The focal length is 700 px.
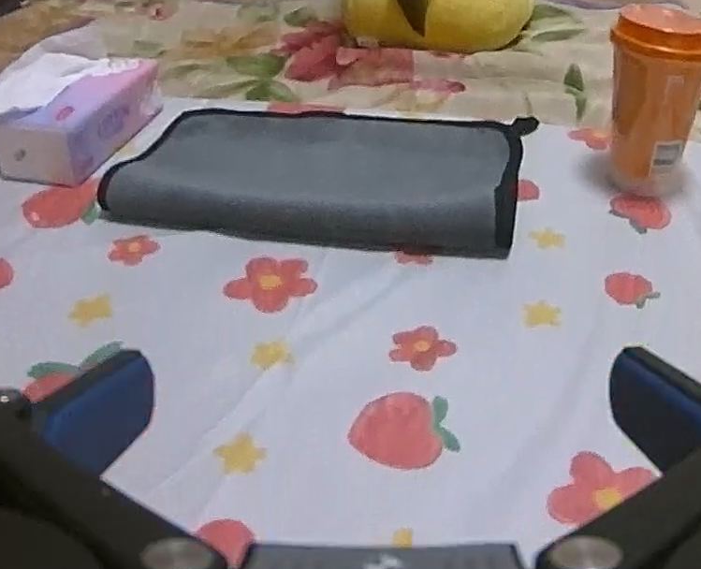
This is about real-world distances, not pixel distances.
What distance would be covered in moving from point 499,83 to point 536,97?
0.050 meters

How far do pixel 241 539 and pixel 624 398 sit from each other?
214mm

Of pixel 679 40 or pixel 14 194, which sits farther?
pixel 14 194

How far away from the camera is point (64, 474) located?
0.073 metres

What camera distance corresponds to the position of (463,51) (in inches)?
31.21

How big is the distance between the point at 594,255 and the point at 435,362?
14.8cm

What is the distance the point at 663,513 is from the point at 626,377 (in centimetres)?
6.1

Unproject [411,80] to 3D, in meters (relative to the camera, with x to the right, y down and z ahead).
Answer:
(0.065, -0.220, 0.725)

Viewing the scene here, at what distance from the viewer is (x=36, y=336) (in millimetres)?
396

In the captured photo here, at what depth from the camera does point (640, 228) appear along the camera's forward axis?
46.4 centimetres

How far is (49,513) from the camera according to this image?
6.9 centimetres

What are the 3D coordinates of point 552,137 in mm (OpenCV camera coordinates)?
(177, -127, 580)

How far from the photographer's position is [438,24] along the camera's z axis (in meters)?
0.758

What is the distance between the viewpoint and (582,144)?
0.566m

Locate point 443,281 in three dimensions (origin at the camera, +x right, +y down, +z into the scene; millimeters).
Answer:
(57, -2, 428)

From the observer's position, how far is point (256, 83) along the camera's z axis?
0.757m

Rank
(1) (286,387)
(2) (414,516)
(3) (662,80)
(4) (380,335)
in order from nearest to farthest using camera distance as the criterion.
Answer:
(2) (414,516) < (1) (286,387) < (4) (380,335) < (3) (662,80)

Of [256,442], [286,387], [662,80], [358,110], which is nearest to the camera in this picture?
[256,442]

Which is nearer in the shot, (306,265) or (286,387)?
(286,387)

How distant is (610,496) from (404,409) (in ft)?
0.367

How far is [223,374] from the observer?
0.371m

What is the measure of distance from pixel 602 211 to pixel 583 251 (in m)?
0.056

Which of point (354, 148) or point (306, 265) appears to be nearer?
point (306, 265)
